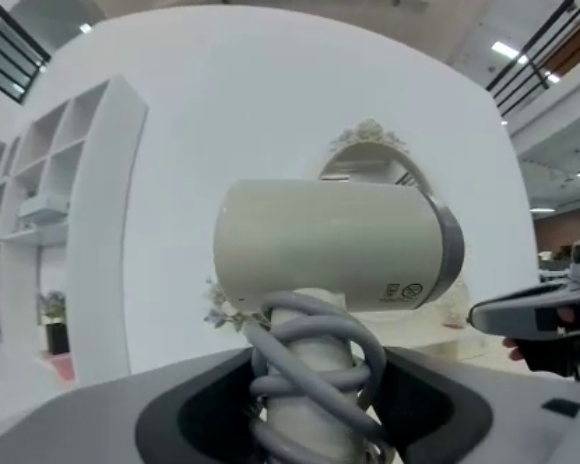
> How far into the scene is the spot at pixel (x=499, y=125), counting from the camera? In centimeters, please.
77.4 cm.
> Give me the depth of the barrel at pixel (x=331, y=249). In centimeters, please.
9.2 cm.
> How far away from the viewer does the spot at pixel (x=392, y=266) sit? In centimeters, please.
9.1 cm.
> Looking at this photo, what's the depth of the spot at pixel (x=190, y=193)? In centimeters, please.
75.0 cm.
